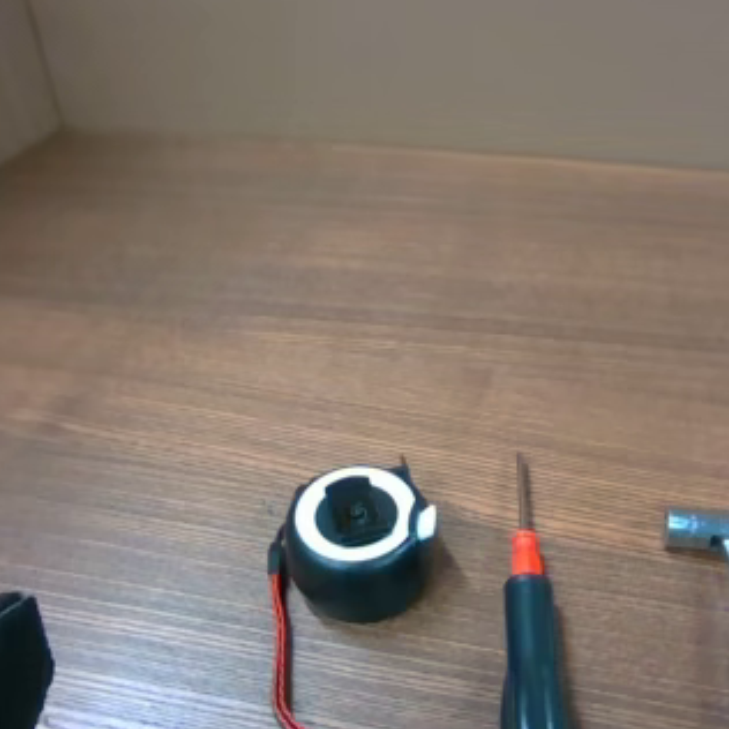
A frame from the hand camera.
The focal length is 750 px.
I need the width of the round black tape reel at (x=363, y=520). (in cm) Return JSON. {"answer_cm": 5}
Give me the range from the camera to the round black tape reel at (x=363, y=520). (in cm) Return JSON. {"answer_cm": 27}
